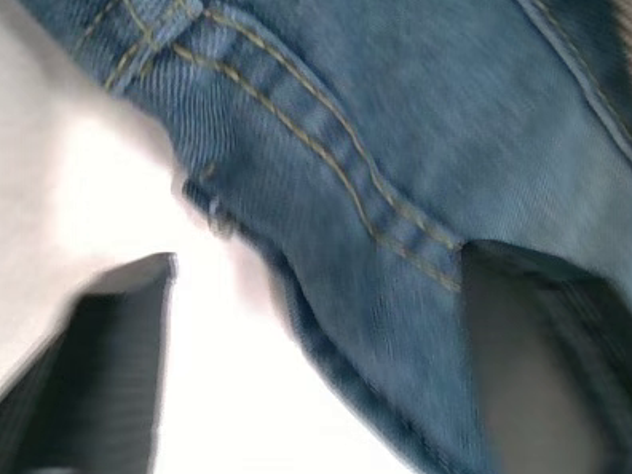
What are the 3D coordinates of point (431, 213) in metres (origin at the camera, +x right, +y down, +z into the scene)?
(0.027, -0.006, 0.149)

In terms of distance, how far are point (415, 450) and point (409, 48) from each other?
0.356 feet

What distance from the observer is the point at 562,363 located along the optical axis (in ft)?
0.22

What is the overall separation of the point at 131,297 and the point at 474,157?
0.328 ft

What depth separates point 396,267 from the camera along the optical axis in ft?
0.49

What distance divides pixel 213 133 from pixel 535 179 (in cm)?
8.5

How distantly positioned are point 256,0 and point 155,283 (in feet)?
0.20

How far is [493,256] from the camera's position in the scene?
93mm

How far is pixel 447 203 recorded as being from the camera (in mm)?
150

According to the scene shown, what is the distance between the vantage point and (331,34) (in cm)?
13.0

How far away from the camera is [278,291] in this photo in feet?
0.50

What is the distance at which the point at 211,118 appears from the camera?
0.13 meters

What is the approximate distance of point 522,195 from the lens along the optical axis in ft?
0.53

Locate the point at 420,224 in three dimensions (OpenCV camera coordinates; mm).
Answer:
(25, -3, 148)

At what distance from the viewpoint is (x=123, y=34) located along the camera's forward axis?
0.11 meters

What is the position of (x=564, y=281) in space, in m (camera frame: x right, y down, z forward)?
(0.030, 0.005, 0.077)
